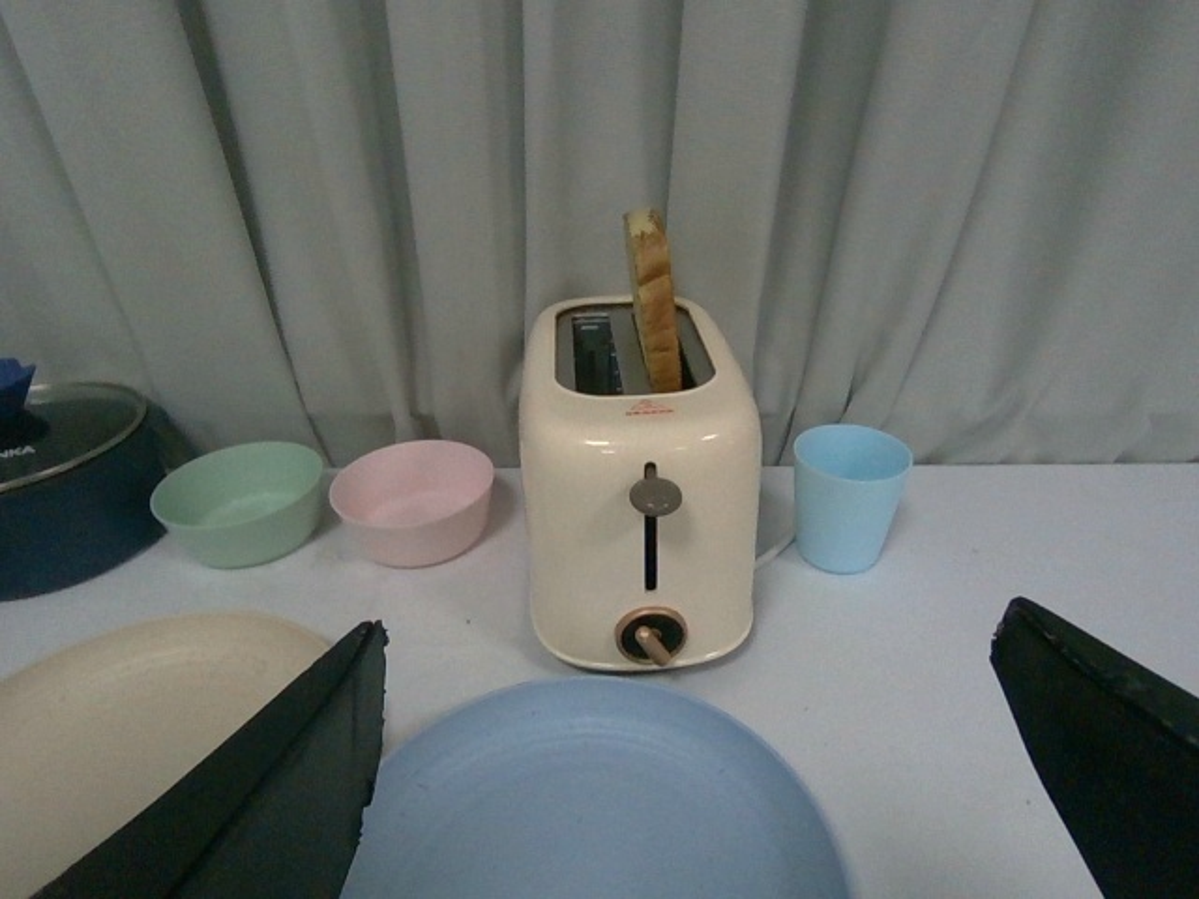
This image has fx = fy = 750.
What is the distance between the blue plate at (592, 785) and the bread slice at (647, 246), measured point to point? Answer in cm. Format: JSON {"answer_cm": 27.9}
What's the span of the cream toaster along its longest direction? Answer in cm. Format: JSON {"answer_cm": 18.4}
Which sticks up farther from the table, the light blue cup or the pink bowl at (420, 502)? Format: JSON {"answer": "light blue cup"}
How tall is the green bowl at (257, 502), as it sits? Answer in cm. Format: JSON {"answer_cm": 4.7}
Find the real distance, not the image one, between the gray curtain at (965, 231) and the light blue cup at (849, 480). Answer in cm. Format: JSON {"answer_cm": 18.5}
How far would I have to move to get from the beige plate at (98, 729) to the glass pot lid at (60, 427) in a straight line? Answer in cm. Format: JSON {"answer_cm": 23.8}
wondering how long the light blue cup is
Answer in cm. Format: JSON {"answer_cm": 10.0}
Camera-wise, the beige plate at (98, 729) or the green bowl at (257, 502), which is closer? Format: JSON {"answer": "beige plate"}
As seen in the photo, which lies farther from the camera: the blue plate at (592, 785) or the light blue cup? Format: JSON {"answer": "light blue cup"}
